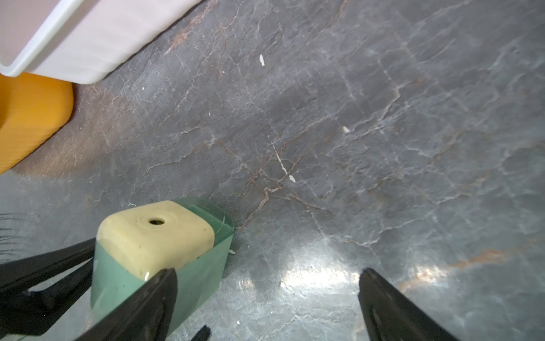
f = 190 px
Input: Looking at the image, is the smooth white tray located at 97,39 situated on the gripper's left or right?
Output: It's left for the smooth white tray located at 97,39.
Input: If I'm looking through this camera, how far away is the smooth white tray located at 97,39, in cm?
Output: I'd estimate 16.4 centimeters.
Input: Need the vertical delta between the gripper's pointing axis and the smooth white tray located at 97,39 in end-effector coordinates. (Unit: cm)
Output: 10.9 centimeters up in the wrist view.
